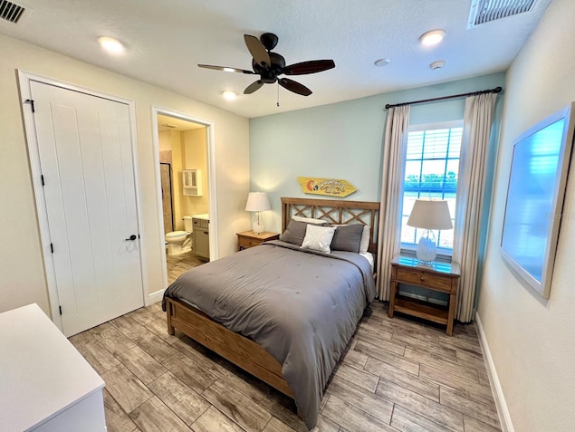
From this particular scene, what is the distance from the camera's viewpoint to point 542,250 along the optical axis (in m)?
1.20

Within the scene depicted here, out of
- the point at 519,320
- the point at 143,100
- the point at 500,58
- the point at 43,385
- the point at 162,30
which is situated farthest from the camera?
the point at 143,100

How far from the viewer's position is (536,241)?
1.28 m

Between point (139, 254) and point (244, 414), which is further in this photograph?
point (139, 254)

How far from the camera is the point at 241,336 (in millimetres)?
1852

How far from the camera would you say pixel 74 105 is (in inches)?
90.3

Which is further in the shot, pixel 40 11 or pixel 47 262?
pixel 47 262

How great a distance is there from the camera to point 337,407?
5.59ft

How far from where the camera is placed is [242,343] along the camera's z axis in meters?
1.85

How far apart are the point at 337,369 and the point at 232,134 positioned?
3652mm

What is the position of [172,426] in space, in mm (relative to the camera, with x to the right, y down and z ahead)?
(-769, 1403, 1567)

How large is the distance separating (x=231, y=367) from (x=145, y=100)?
3.07m

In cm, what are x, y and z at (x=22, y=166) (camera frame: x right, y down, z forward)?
(-232, -44, 205)

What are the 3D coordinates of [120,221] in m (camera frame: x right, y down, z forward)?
(-1.94, 0.06, 2.72)

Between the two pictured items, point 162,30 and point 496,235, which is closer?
point 162,30

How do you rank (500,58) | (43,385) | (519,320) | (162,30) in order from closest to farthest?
(43,385) < (519,320) < (162,30) < (500,58)

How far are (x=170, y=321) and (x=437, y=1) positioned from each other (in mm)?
3438

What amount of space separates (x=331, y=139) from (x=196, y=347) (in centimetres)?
313

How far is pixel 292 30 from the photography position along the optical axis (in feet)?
5.90

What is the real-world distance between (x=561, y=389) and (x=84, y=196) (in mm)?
3700

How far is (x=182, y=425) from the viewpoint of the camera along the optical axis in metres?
1.57

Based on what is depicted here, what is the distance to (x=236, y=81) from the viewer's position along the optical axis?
8.90ft

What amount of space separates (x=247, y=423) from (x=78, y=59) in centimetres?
348
